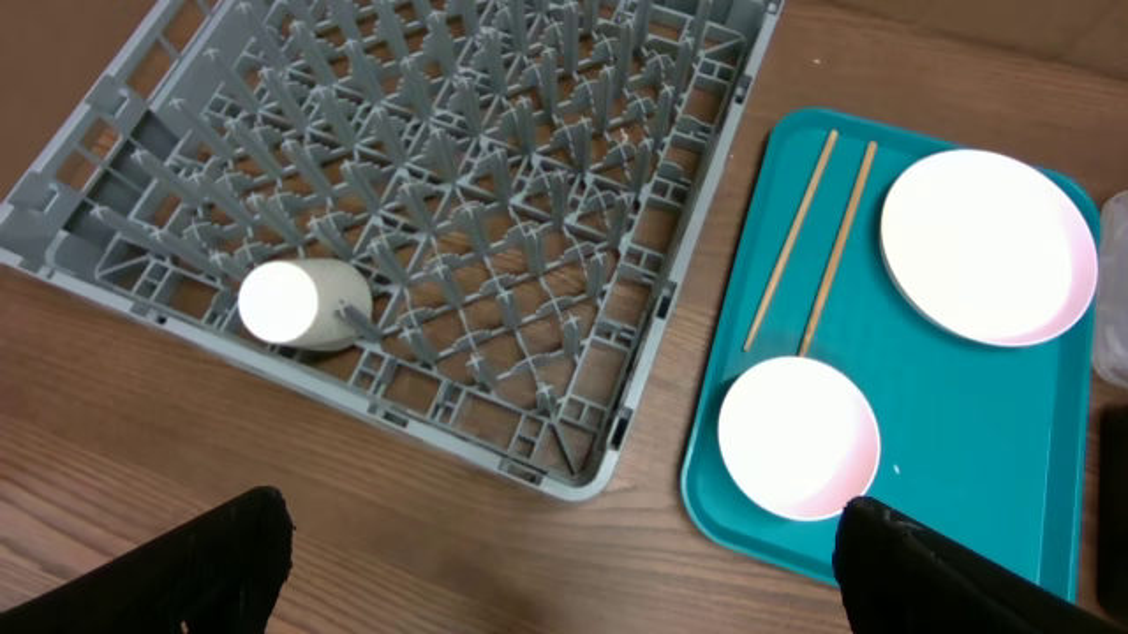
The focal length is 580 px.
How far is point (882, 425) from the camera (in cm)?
47.2
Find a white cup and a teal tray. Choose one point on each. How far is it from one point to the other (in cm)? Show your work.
White cup: pixel (295, 291), depth ~ 39.1 cm
Teal tray: pixel (980, 405), depth ~ 47.7 cm
Gap in the image plane ~ 54.2 cm
Depth gap = 47.7 - 39.1 = 8.6 cm
Distance = sqrt(gap in the image plane**2 + depth gap**2) = sqrt(54.2**2 + 8.6**2) = 54.9 cm
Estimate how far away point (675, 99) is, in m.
0.548
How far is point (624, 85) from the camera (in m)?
0.551
